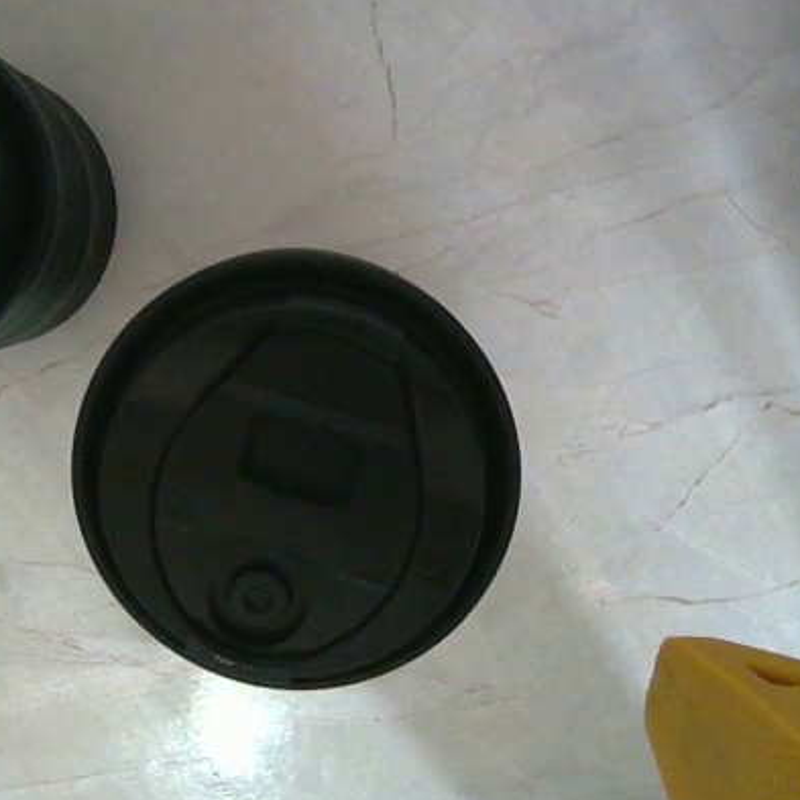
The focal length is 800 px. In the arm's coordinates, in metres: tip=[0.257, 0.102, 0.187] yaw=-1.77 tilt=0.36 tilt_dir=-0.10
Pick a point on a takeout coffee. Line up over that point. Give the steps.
Takeout coffee: pixel (300, 467)
Where the gripper would land: (313, 551)
Offset right in the picture ≈ -0.002 m
Offset up in the picture ≈ 0.017 m
Picture right, in the arm's axes = (cos(yaw), sin(yaw)) = (cos(-1.77), sin(-1.77)) = (-0.198, -0.980)
Picture up, in the arm's axes = (-sin(yaw), cos(yaw)) = (0.980, -0.198)
Move = offset right × picture right + offset up × picture up = -0.002 × (-0.198, -0.980) + 0.017 × (0.980, -0.198) = (0.017, -0.001) m
New position = tip + move = (0.257, 0.102) + (0.017, -0.001) = (0.274, 0.101) m
Distance to move = √(0.017² + (-0.001)²) = 0.017 m
Lined up before moving (within 0.02 m)? 0.017 < 0.02, so yes
